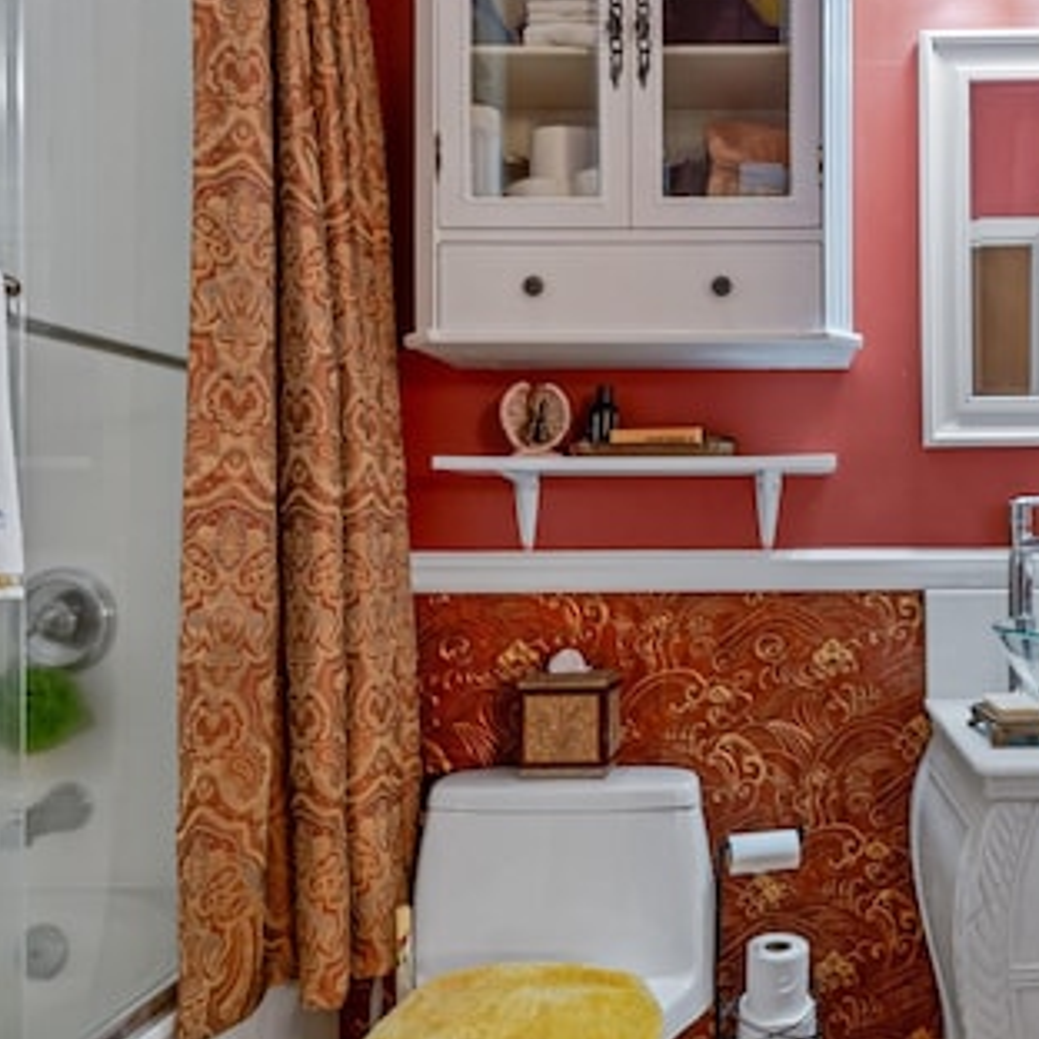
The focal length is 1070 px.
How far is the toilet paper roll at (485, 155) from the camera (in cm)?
168.7
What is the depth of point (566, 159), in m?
1.69
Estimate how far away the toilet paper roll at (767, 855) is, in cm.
174.4
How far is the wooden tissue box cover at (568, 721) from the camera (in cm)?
177.1
